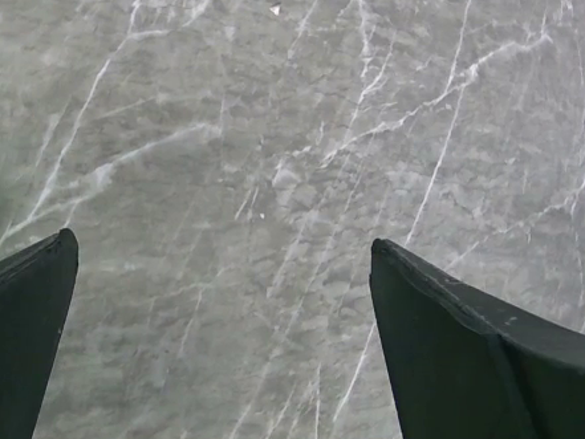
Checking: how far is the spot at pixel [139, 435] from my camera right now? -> 334 millimetres
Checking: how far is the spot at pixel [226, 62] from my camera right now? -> 367 millimetres
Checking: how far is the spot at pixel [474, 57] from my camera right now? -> 524 millimetres
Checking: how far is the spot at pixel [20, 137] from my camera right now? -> 289 millimetres
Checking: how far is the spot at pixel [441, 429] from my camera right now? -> 102 millimetres
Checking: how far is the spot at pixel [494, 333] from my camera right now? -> 86 millimetres
